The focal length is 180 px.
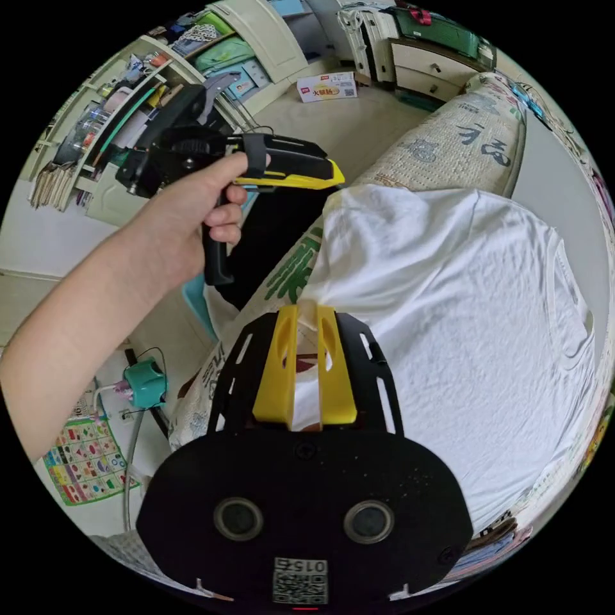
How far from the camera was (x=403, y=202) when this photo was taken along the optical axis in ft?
0.494

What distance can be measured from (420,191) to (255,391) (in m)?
0.238

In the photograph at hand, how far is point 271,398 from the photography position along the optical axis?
6.5 cm

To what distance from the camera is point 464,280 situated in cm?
12.2

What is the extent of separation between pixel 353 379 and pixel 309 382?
0.346 ft

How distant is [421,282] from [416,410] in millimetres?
112

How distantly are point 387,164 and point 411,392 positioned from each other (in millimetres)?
260

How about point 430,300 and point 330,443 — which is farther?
point 430,300

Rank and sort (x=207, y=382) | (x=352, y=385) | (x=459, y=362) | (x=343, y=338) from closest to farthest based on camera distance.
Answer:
1. (x=352, y=385)
2. (x=343, y=338)
3. (x=459, y=362)
4. (x=207, y=382)

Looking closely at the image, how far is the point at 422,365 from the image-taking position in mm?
131

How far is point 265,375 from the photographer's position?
73mm

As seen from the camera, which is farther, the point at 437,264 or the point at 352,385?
the point at 437,264

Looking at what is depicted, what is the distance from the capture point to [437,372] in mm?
126

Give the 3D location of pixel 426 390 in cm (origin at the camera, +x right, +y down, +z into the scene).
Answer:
(10.4, 6.8, 12.7)

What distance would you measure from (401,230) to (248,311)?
197 millimetres

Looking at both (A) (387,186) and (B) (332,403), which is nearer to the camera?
(B) (332,403)

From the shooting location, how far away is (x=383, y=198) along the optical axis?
158 millimetres

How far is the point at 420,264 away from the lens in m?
0.139

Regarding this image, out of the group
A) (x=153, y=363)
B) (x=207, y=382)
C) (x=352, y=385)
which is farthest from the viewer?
(x=153, y=363)

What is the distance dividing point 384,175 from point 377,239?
0.107 m

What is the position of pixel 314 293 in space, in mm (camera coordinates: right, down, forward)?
(8, -16, 160)

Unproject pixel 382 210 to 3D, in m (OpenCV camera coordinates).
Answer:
(0.078, -0.103, 0.158)

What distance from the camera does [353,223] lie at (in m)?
0.163
